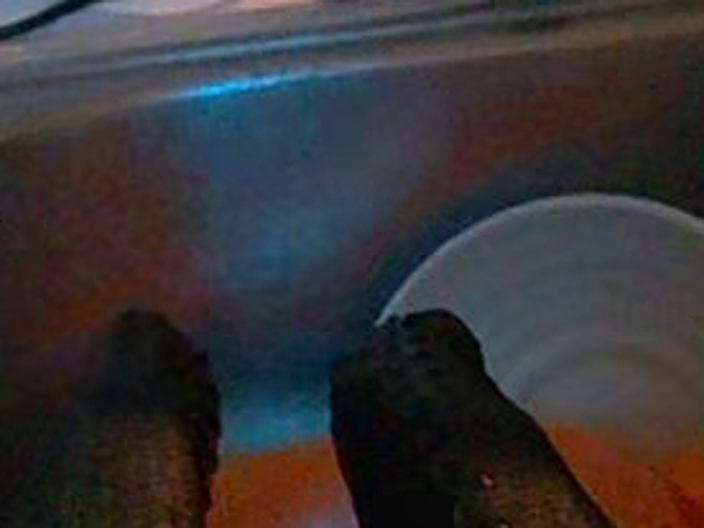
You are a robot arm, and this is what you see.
Question: How far is pixel (x=57, y=19) from me, looking through this camera? I need it in mm. Leave out the unit.
Answer: 468

Question: camera to pixel (x=36, y=133) distance pls
I need it in mm. Leave out the unit.
Answer: 383

Question: What depth would a depth sensor at the camera report for pixel (x=422, y=243)? I need it in mm. Leave out the unit.
Answer: 420

Question: Which of these is closer to the viewer: pixel (x=465, y=21) or pixel (x=442, y=399)?
Answer: pixel (x=442, y=399)

Question: What is the depth value of pixel (x=605, y=360)? I need it in mm. Leave out the unit.
Answer: 383

Question: does the camera sit more than 1000 mm from pixel (x=355, y=218)
True or false?
Answer: False

Question: How far do you reckon pixel (x=442, y=399) is from pixel (x=355, y=218)? I need it in mm. Leave out the unit.
Answer: 333

